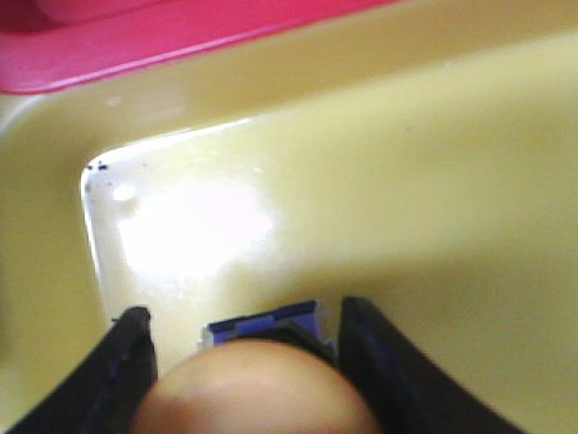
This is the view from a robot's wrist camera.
Q1. I'm trying to figure out if the spot at (564, 138) or the spot at (321, 370) is closer to the camera. Which?
A1. The spot at (321, 370).

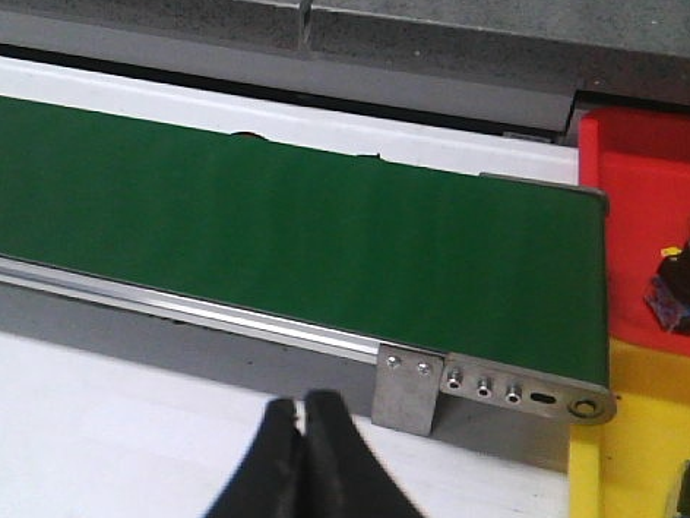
Q2. I'm trying to figure out if the spot at (563, 8) or the spot at (9, 237) is closer to the camera. Which?
A2. The spot at (9, 237).

